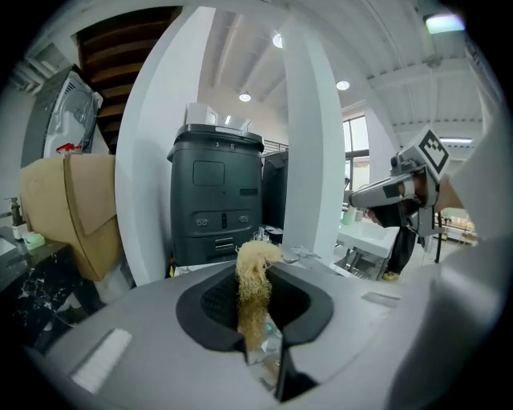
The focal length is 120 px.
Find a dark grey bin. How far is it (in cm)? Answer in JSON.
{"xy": [216, 200], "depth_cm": 60.3}
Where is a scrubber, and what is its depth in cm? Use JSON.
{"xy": [255, 279], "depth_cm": 9.0}
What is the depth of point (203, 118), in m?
1.366
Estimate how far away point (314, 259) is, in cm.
36.9
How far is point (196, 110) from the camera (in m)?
1.310
